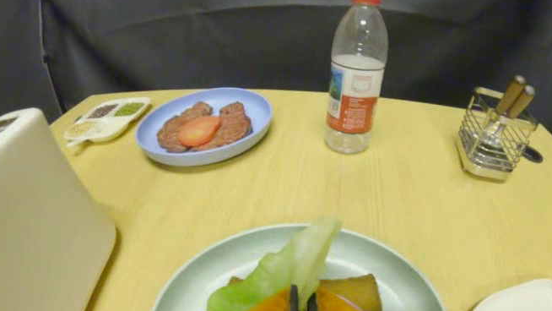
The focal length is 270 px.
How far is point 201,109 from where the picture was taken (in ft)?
1.43

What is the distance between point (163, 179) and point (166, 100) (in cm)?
28.5

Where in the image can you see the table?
(405, 199)

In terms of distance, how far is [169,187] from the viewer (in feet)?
1.00

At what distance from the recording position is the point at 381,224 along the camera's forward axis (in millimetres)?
241

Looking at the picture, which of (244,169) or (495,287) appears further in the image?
(244,169)

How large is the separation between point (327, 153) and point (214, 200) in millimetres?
161

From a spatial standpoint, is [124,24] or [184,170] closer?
[184,170]

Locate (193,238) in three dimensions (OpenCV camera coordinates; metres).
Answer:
(-0.080, 0.088, 0.238)

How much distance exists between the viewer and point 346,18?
256mm

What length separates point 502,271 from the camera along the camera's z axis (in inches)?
6.49

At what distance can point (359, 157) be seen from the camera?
1.125 ft

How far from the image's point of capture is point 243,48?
1.999ft

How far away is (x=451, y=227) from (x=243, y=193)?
0.739 ft

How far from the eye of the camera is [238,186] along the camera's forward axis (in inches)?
11.87

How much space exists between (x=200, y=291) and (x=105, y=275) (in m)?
0.11

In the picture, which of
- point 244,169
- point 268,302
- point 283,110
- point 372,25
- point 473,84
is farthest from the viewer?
point 473,84

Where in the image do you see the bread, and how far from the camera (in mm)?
[359, 291], 160 mm

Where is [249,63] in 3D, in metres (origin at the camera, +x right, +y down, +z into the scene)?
(-0.070, -0.257, 0.631)
